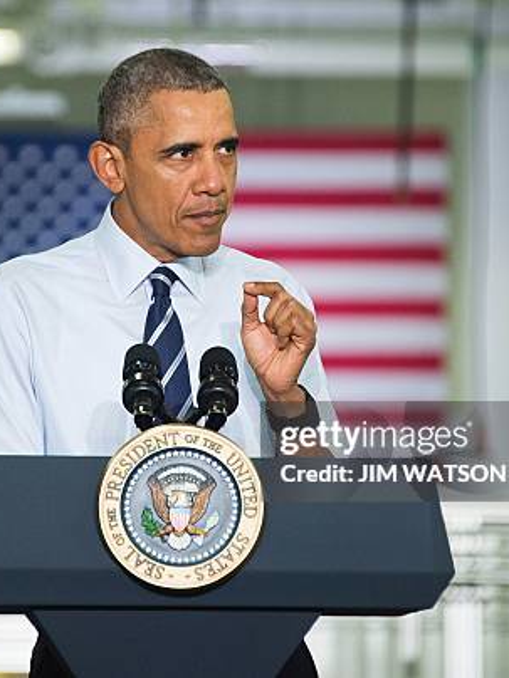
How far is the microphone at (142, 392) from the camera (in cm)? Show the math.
Edges: (134, 345), (147, 430)
Real span across the view ≈ 10.0 cm
Apparent span = √((147 - 134)² + (430 - 345)²) = 86 px
Focal length ≈ 3190 px
Distance = focal length · real span / apparent span = 3190 · 10.0 / 86 = 370.9 cm
